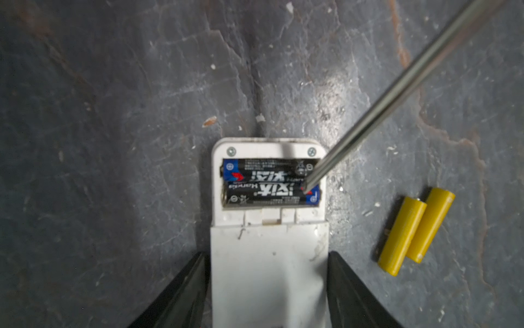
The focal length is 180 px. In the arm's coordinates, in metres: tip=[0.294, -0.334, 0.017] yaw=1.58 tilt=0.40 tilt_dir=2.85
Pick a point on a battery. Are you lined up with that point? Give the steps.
Battery: pixel (241, 170)
Spot straight below the gripper: (263, 264)
Error right in the image ≈ -0.011 m
Error up in the image ≈ 0.047 m
Image right, in the arm's axes = (cos(yaw), sin(yaw)) = (cos(1.58), sin(1.58)) = (-0.009, 1.000)
Image up, in the arm's axes = (-sin(yaw), cos(yaw)) = (-1.000, -0.009)
Move = error right × image right + error up × image up = -0.011 × (-0.009, 1.000) + 0.047 × (-1.000, -0.009) = (-0.047, -0.011) m
Target = tip + move = (0.294, -0.334) + (-0.047, -0.011) = (0.247, -0.345) m
Length of the move = √((-0.047)² + (-0.011)²) = 0.048 m
Lined up (within 0.02 m)? 0.048 ≥ 0.02, so no
